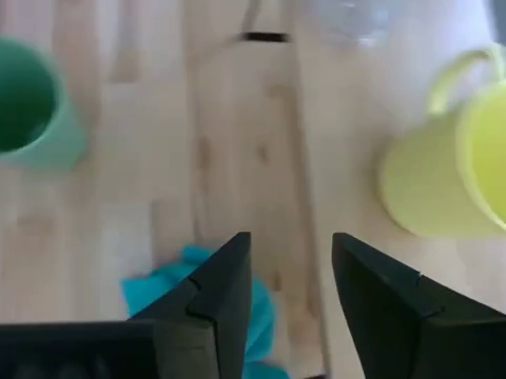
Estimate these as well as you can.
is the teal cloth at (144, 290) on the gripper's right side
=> No.
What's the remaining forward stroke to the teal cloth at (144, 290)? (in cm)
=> Around 16.5 cm.
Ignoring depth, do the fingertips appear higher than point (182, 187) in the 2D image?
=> No.
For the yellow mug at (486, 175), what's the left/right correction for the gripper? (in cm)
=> Right by 13.4 cm.
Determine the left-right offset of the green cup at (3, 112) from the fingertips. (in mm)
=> Left by 240 mm.
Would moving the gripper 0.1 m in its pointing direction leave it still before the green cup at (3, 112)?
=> Yes.
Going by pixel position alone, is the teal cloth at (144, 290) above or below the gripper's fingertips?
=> Below.
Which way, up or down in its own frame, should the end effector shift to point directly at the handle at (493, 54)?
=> Up.
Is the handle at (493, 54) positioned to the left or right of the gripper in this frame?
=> Right.
